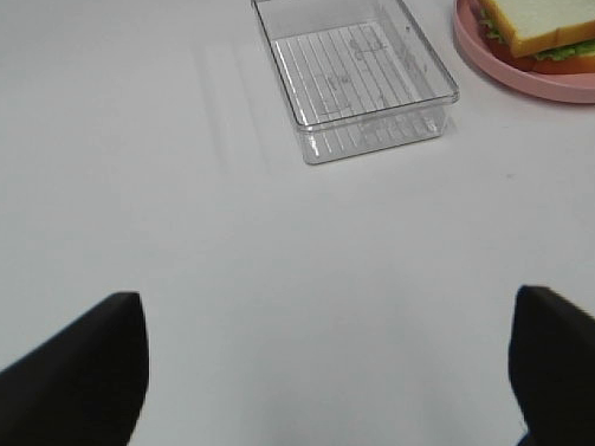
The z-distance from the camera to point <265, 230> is seventeen inches.
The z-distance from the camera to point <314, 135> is seventeen inches.
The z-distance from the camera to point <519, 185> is eighteen inches.
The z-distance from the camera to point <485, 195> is seventeen inches.
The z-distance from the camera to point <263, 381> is fifteen inches.
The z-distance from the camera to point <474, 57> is twenty inches.
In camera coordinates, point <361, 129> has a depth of eighteen inches.
